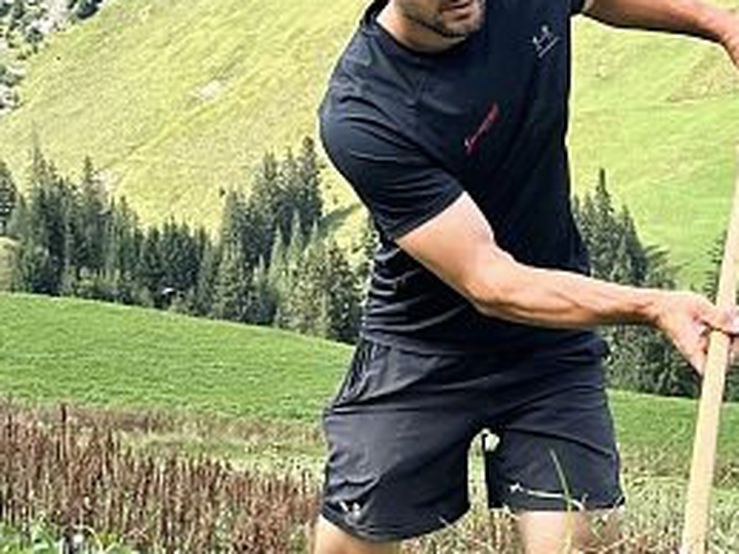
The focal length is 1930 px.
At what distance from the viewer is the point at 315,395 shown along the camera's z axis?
3847 centimetres

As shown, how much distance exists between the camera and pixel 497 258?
523 centimetres

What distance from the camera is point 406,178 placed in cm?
545

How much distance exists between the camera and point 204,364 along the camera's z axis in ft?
134

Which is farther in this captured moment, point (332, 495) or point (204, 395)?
point (204, 395)

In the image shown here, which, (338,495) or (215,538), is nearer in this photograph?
(338,495)

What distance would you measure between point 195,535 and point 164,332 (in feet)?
109

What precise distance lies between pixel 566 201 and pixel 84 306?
4073cm

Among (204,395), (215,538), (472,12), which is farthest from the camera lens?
(204,395)

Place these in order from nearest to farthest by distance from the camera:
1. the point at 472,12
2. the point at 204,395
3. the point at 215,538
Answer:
the point at 472,12 → the point at 215,538 → the point at 204,395

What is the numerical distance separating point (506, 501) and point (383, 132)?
1283mm

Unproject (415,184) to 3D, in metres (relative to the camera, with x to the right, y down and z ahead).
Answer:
(0.13, -0.26, 5.45)

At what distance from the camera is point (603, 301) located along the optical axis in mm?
4816

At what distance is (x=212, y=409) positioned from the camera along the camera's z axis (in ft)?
117

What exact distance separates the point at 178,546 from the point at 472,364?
5060 millimetres

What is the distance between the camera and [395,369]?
243 inches

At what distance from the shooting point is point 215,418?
34891 millimetres

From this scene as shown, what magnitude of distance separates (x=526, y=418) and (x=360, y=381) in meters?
0.60

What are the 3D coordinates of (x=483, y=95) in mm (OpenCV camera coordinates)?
(333, -529, 5630)

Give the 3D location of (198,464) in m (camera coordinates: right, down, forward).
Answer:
(-1.13, 1.24, 12.74)

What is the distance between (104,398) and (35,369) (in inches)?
114

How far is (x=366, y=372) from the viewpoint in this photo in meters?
6.30
